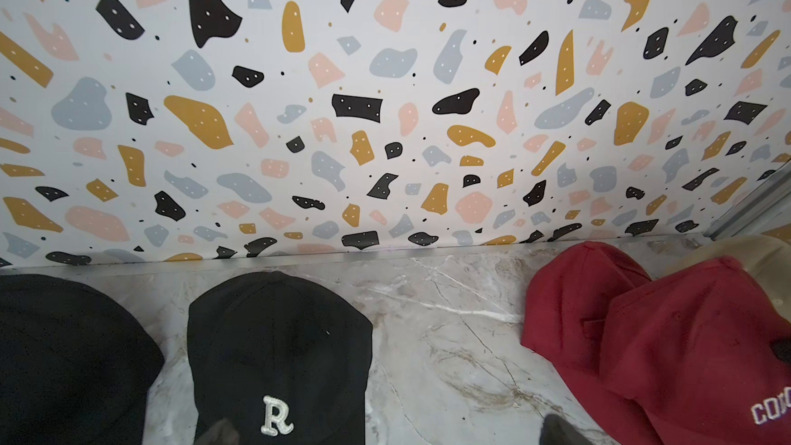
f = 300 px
- How far to go forward till I'm level with the corner black cap at x=41, y=378?
- 11.9 centimetres
- Could you tell me how far to the left or right the corner black cap at x=41, y=378 is from the fingers?
- left 28.3 centimetres
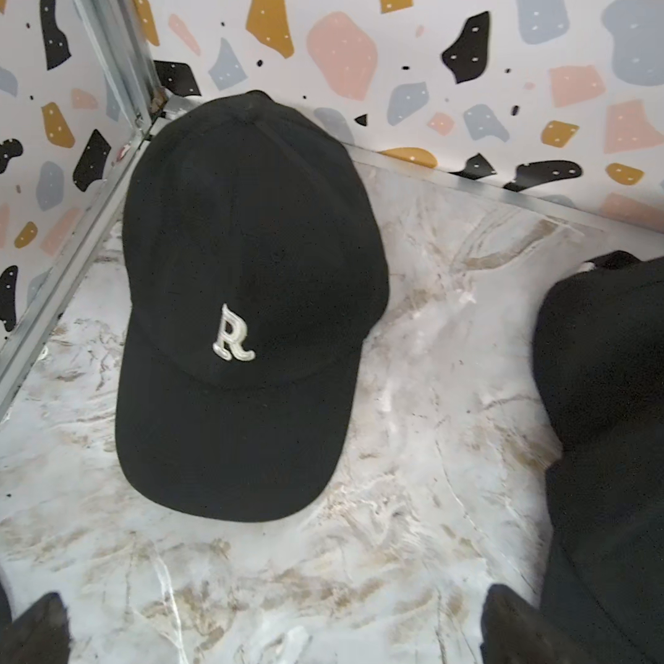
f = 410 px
- How far to go forward till I'm level with the lone black cap at x=239, y=311?
- 16.5 centimetres
- Could you tell me how far to the left or right the lone black cap at x=239, y=311 is from the fingers?
- left 1.9 centimetres
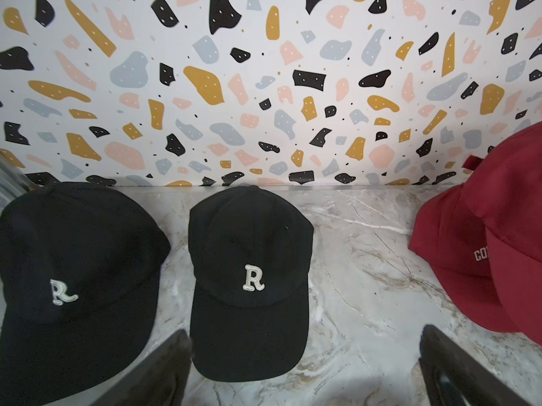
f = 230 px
- How far to go forward till I'm level with the black cap at x=249, y=265?
- 17.3 centimetres
- Could you tell me how far to the left or right the black cap at x=249, y=265 is from the fingers?
- left 7.0 centimetres
